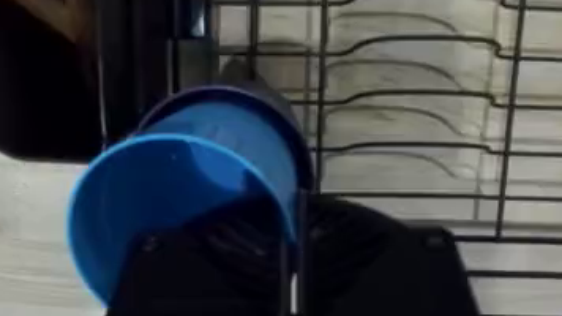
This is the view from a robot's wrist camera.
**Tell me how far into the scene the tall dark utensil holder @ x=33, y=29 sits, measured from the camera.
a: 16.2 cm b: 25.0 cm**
b: 25.0 cm

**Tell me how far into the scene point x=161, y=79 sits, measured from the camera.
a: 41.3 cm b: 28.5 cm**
b: 28.5 cm

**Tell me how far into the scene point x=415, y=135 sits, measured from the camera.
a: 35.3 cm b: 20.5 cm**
a: 35.3 cm

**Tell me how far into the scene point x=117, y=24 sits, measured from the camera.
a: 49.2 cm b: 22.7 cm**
b: 22.7 cm

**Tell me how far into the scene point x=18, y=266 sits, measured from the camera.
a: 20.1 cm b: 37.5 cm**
b: 37.5 cm

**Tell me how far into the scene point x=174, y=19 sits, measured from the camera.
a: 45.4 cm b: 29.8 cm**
b: 29.8 cm

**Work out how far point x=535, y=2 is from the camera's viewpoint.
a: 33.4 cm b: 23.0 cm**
a: 33.4 cm

